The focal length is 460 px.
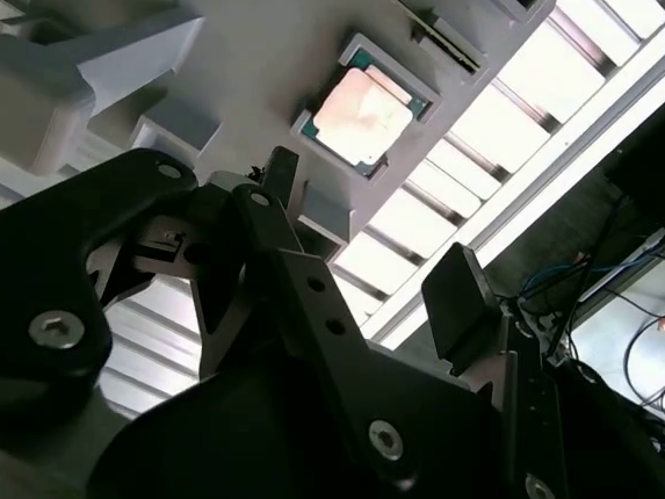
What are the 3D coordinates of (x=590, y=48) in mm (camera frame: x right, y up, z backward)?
(139, 108, -242)

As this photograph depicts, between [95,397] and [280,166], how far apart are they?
8.5 cm

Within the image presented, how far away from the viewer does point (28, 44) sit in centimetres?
12.4

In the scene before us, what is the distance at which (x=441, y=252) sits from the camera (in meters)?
0.32

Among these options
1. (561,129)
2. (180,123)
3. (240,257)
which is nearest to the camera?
(240,257)

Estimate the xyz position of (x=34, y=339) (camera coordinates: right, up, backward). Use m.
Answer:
(-0.038, -0.012, -0.059)

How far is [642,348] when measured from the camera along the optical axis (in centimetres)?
130.1

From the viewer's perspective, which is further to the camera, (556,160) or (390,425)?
(556,160)

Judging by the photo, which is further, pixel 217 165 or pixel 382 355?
pixel 217 165

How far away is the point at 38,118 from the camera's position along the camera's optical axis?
0.12 metres

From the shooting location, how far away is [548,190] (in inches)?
11.30

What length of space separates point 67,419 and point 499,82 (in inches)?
10.18

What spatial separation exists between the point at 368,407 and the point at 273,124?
22.2cm

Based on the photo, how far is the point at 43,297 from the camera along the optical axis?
65mm

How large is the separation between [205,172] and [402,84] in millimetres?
128

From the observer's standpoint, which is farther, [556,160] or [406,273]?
[406,273]

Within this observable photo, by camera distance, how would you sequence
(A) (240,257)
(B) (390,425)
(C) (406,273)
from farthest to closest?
1. (C) (406,273)
2. (A) (240,257)
3. (B) (390,425)

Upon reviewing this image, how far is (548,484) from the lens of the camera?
0.07 metres

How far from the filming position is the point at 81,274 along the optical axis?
71mm

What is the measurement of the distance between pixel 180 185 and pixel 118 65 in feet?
0.31

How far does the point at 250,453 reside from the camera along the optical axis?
0.06 metres

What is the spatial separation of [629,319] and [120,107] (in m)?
1.38

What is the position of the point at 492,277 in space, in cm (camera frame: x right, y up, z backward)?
(47.5, -8.4, -136.0)
